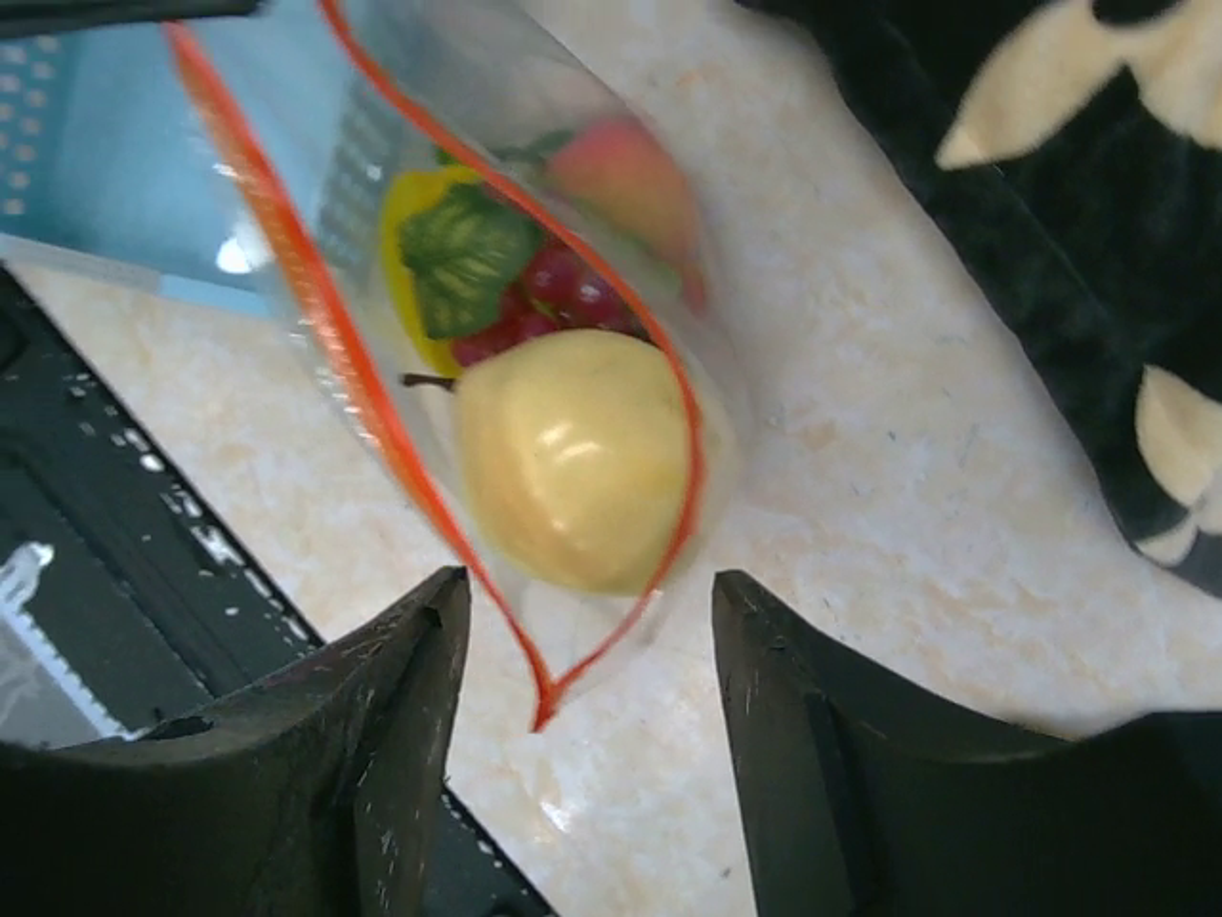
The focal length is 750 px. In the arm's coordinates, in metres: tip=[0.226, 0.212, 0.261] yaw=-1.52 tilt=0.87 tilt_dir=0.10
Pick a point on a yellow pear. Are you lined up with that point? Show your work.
Yellow pear: pixel (569, 430)
Spot straight below the gripper: (604, 541)
Error right in the image ≈ -0.009 m
Error up in the image ≈ 0.028 m
Image right, in the arm's axes = (cos(yaw), sin(yaw)) = (cos(-1.52), sin(-1.52)) = (0.051, -0.999)
Image up, in the arm's axes = (-sin(yaw), cos(yaw)) = (0.999, 0.051)
Move = error right × image right + error up × image up = -0.009 × (0.051, -0.999) + 0.028 × (0.999, 0.051) = (0.028, 0.010) m
New position = tip + move = (0.226, 0.212) + (0.028, 0.010) = (0.254, 0.222) m
Length of the move = √(0.028² + 0.010²) = 0.030 m
Lined up (within 0.02 m)? 0.030 ≥ 0.02, so no
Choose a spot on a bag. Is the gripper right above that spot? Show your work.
Bag: pixel (493, 272)
Spot straight below the gripper: (604, 541)
Error right in the image ≈ -0.038 m
Error up in the image ≈ 0.081 m
Image right, in the arm's axes = (cos(yaw), sin(yaw)) = (cos(-1.52), sin(-1.52)) = (0.051, -0.999)
Image up, in the arm's axes = (-sin(yaw), cos(yaw)) = (0.999, 0.051)
Move = error right × image right + error up × image up = -0.038 × (0.051, -0.999) + 0.081 × (0.999, 0.051) = (0.079, 0.042) m
New position = tip + move = (0.226, 0.212) + (0.079, 0.042) = (0.305, 0.254) m
Length of the move = √(0.079² + 0.042²) = 0.089 m
Lined up (within 0.02 m)? 0.089 ≥ 0.02, so no
